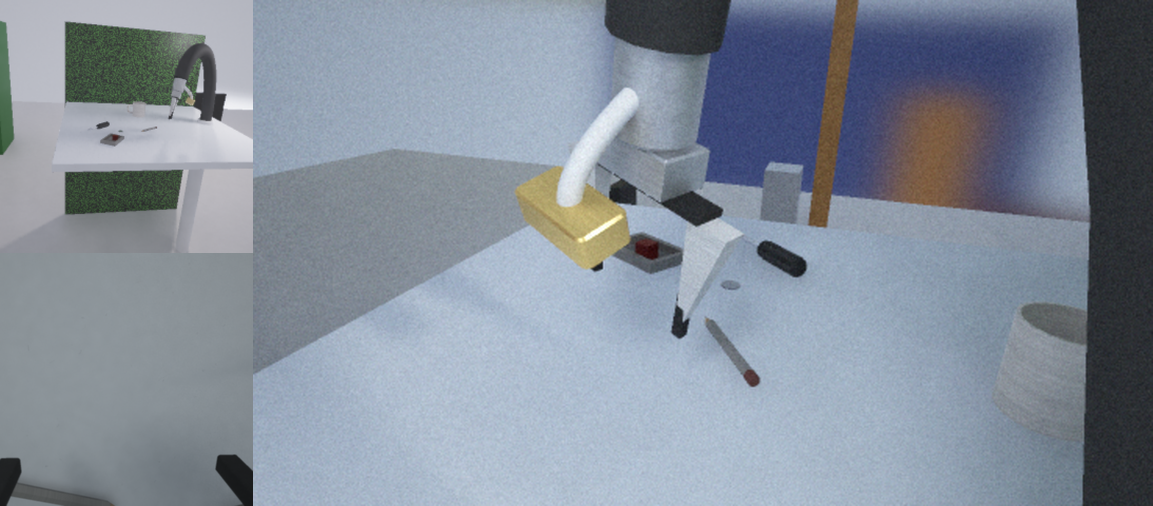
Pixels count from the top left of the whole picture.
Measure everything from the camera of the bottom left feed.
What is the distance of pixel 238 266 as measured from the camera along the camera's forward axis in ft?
0.586

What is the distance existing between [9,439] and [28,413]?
0.082ft

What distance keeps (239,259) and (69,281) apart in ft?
0.407

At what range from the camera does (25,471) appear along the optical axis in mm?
175

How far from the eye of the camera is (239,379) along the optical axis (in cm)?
22.1

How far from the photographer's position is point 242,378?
8.73 inches

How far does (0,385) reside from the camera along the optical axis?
0.144 meters

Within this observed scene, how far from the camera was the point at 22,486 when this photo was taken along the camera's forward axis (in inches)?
6.74

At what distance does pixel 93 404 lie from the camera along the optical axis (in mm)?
175

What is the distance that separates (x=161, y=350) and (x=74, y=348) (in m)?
0.067

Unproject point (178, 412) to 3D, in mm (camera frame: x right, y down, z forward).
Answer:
(45, 30, 210)

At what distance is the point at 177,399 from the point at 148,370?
41 millimetres

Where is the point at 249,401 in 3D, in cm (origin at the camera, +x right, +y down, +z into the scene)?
(11.5, 2.1, 23.6)

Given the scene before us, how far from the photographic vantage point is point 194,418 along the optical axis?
0.219 m

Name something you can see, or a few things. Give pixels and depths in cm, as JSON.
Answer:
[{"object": "pencil", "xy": [55, 496], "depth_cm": 18.3}]
